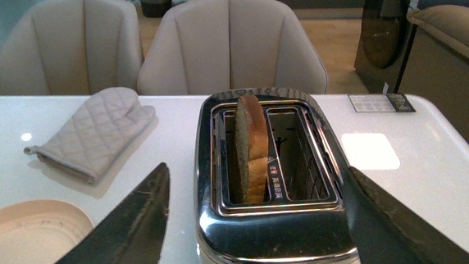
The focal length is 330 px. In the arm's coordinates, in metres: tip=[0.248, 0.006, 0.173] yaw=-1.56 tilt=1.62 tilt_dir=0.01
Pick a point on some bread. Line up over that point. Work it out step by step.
Bread: at (251, 127)
Going straight down, the gripper lands: below the image
Offset right in the image ≈ 0.010 m
Offset up in the image ≈ 0.185 m
Image right, in the arm's axes = (cos(yaw), sin(yaw)) = (cos(-1.56), sin(-1.56)) = (0.011, -1.000)
Image up, in the arm's axes = (-sin(yaw), cos(yaw)) = (1.000, 0.011)
Move = offset right · image right + offset up · image up = 0.010 · (0.011, -1.000) + 0.185 · (1.000, 0.011) = (0.185, -0.008) m
Goal = tip + move = (0.248, 0.006) + (0.185, -0.008) = (0.433, -0.002) m
Length of the move = √(0.185² + (-0.008)²) = 0.185 m
Lined up before moving (within 0.02 m)? 0.185 ≥ 0.02, so no
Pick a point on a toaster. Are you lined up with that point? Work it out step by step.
Toaster: at (288, 244)
Going straight down, the gripper lands: below the image
Offset right in the image ≈ 0.033 m
Offset up in the image ≈ 0.094 m
Image right, in the arm's axes = (cos(yaw), sin(yaw)) = (cos(-1.56), sin(-1.56)) = (0.011, -1.000)
Image up, in the arm's axes = (-sin(yaw), cos(yaw)) = (1.000, 0.011)
Move = offset right · image right + offset up · image up = 0.033 · (0.011, -1.000) + 0.094 · (1.000, 0.011) = (0.094, -0.032) m
Goal = tip + move = (0.248, 0.006) + (0.094, -0.032) = (0.342, -0.026) m
Length of the move = √(0.094² + (-0.032)²) = 0.099 m
Lined up (within 0.02 m)? 0.099 ≥ 0.02, so no
